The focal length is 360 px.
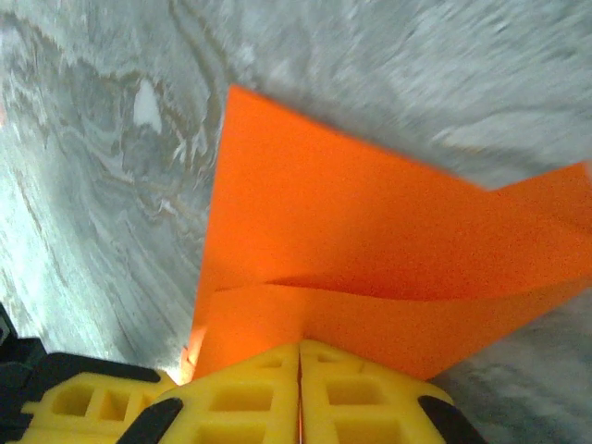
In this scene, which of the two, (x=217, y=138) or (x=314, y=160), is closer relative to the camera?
(x=314, y=160)

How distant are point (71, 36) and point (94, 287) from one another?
12.8 cm

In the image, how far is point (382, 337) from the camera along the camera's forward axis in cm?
7.7

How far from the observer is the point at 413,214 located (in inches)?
2.71

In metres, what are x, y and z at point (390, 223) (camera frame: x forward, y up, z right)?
(0.072, 0.000, 0.019)

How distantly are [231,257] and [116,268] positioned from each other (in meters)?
0.097

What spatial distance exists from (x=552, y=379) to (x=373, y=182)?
4.6 centimetres

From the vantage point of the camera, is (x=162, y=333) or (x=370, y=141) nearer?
(x=370, y=141)

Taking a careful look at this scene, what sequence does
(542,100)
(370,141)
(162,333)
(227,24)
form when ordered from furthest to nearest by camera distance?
(162,333) > (227,24) > (370,141) > (542,100)

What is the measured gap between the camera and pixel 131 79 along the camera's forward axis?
137 millimetres

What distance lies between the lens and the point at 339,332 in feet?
0.278

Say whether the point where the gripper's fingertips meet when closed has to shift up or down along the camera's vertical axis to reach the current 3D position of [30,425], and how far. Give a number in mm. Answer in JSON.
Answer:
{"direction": "down", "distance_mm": 23}

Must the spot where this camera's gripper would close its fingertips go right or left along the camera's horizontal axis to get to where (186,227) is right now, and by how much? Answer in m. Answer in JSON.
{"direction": "left", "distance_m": 0.040}

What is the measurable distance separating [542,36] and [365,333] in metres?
0.062

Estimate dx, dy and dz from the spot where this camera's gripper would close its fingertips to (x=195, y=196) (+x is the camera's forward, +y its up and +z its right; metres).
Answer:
(0.027, 0.044, -0.035)

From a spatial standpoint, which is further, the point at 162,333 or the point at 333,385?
the point at 162,333

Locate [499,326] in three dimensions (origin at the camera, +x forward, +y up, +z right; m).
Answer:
(0.063, -0.018, 0.035)

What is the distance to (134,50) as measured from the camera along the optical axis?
0.133m

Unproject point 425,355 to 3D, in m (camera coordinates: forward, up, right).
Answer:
(0.072, -0.027, 0.026)

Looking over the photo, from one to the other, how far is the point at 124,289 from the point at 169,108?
95mm

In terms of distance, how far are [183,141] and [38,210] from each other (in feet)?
0.663

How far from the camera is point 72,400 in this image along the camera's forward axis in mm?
117

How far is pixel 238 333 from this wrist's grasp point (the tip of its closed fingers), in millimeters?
26

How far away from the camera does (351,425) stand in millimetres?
58

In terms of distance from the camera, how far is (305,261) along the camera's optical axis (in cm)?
8.9

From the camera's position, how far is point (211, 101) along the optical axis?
107 mm

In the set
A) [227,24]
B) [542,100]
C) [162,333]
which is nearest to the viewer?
[542,100]
